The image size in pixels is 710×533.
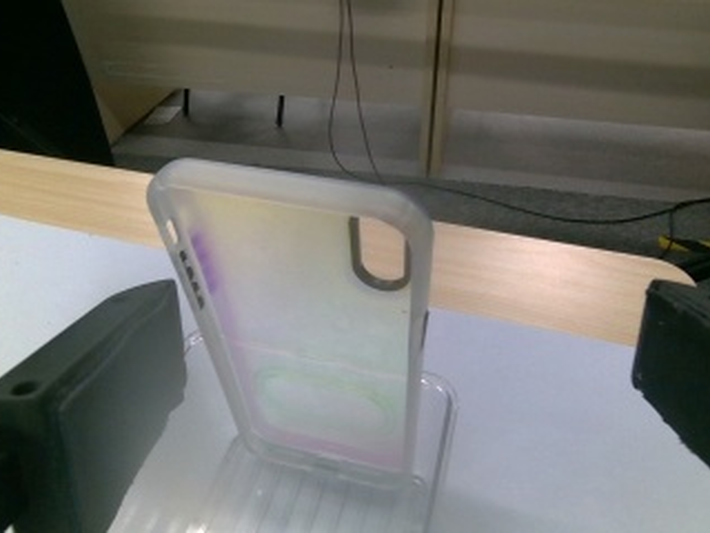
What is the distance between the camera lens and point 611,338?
0.287 m

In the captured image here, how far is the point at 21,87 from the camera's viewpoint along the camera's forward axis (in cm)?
124.9

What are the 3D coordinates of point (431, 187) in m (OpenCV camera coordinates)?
(0.250, -0.257, 1.569)

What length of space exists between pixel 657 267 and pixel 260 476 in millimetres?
289

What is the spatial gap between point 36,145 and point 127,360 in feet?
5.228

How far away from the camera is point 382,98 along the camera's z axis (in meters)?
1.393

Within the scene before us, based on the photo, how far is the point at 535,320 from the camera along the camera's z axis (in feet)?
0.979

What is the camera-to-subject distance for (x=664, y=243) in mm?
1333

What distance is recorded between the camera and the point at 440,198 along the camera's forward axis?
1.524 metres

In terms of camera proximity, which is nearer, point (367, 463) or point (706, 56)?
point (367, 463)

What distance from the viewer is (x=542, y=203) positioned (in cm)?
149.2

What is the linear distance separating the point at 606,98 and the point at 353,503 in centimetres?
134.0

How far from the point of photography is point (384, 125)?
1.695 metres

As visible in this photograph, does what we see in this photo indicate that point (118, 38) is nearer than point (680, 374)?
No

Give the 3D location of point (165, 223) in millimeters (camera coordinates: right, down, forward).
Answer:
(-50, -11, 129)

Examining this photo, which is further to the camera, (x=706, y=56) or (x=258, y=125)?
(x=258, y=125)

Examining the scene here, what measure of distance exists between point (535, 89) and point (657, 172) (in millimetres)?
611

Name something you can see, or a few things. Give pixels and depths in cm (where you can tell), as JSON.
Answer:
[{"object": "translucent phone case", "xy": [307, 323], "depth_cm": 15.1}, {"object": "long clear plastic tray", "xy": [440, 438]}]
